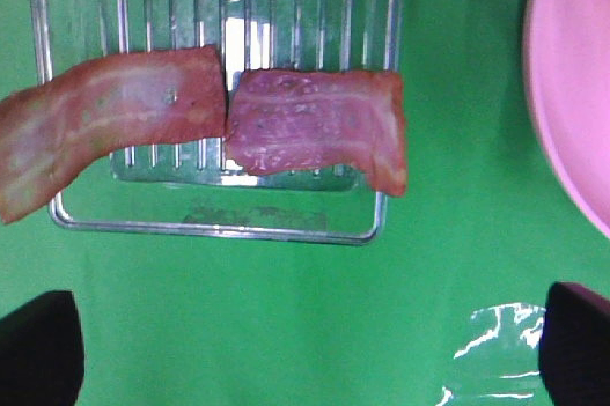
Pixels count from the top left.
Should a centred tool travel towards or away from the left side of the frame to grab the bacon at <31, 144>?
A) towards B) away from
A
If the camera pans left, will the bacon drift toward the middle of the frame?
A) no B) yes
B
Pushing the pink plate at <605, 135> from its right side in the image, would it travel toward the edge or the middle of the photo?
A) the edge B) the middle
B
